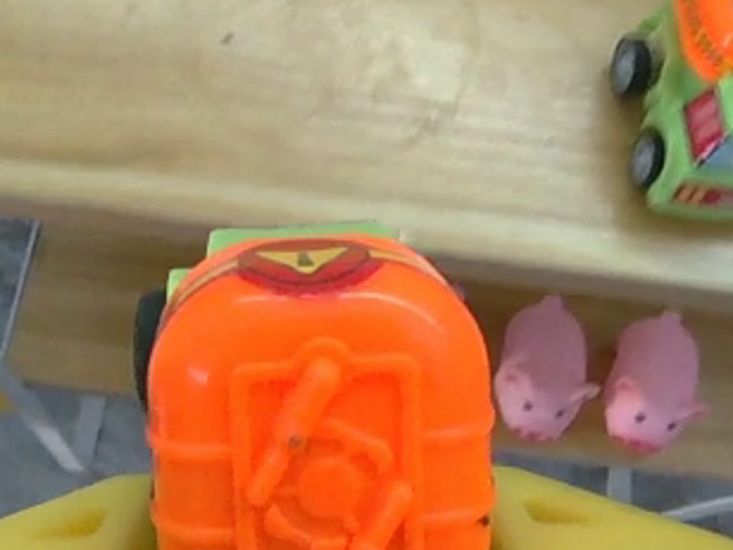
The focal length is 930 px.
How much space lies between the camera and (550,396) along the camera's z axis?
335 mm

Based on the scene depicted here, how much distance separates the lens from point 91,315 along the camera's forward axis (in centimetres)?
35.0

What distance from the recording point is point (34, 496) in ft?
1.57

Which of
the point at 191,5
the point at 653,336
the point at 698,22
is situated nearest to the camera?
the point at 698,22

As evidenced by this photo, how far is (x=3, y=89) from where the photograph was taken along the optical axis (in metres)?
0.19

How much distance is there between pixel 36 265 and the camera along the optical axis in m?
0.35

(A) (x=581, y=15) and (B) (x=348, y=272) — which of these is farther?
(A) (x=581, y=15)

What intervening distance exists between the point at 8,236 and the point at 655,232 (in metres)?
0.42

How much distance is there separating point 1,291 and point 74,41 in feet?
1.16

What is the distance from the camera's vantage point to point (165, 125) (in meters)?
0.19

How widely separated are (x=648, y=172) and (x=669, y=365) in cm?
16.9

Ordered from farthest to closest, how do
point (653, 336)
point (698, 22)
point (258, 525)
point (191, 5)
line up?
point (653, 336)
point (191, 5)
point (698, 22)
point (258, 525)

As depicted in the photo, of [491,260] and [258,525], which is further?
[491,260]

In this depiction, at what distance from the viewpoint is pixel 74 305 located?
35.1cm

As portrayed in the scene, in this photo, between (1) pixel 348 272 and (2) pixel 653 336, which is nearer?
(1) pixel 348 272

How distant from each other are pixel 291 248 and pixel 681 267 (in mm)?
135

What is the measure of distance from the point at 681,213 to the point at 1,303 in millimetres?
417

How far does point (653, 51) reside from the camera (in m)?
0.20

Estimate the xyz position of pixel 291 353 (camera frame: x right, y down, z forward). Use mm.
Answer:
(-5, 5, 66)

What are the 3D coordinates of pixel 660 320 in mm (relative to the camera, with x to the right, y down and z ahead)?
(108, 16, 353)

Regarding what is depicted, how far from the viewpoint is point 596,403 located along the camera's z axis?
0.36m

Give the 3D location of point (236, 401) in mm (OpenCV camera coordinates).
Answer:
(-9, 9, 65)

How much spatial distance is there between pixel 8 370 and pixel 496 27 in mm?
215
